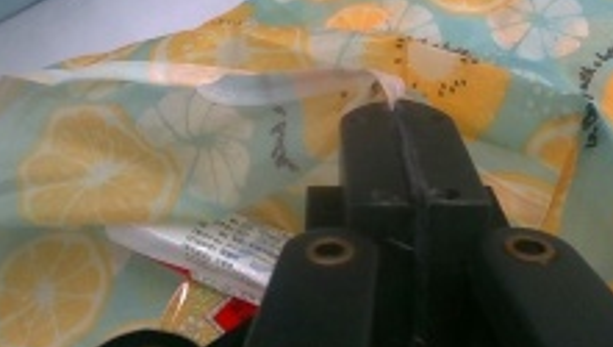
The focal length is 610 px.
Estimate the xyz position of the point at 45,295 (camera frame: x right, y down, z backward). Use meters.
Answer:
(-0.094, 0.044, -0.228)

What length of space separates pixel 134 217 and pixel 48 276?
7.6 centimetres

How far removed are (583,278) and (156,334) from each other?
4.7 cm

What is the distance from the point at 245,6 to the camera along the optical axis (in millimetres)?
284

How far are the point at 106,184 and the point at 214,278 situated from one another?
1.65 inches

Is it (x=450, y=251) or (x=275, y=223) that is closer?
(x=450, y=251)

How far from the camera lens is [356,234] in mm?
78

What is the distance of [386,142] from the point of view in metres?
0.111

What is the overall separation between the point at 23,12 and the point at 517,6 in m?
0.249

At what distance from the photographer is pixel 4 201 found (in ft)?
0.596

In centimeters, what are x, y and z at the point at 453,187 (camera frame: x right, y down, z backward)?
(2.1, 0.2, -8.6)

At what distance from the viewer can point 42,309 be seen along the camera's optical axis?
226 millimetres

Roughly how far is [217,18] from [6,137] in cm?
12.8

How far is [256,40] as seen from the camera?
0.581 feet

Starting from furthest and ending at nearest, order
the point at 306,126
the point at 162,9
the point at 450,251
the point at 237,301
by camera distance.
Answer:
the point at 162,9, the point at 237,301, the point at 306,126, the point at 450,251

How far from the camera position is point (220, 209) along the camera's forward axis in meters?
0.183

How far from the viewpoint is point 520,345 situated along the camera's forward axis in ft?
0.206

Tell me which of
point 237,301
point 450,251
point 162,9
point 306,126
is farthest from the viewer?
point 162,9

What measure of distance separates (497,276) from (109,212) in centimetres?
13.3

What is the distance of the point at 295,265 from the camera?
73 millimetres

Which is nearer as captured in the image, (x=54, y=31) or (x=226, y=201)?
(x=226, y=201)

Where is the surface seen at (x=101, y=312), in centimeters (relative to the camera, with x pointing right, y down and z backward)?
(-7.2, 4.8, -22.1)

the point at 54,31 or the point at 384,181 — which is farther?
the point at 54,31
